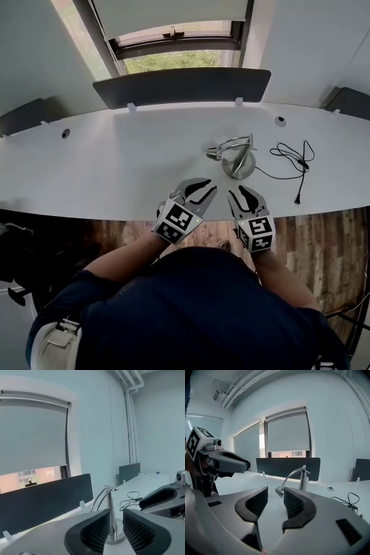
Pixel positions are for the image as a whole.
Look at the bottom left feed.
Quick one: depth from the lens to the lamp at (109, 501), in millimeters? Roughly 281 millimeters.
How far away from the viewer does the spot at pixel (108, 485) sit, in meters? It's 0.933 meters away.
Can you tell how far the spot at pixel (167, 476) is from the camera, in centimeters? I'd say 92.0 centimeters.
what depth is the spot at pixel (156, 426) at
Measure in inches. Maybe 46.2 inches.
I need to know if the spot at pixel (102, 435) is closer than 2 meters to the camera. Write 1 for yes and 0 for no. 1
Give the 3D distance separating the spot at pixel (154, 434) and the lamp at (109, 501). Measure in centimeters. I'd say 167.0 centimeters.
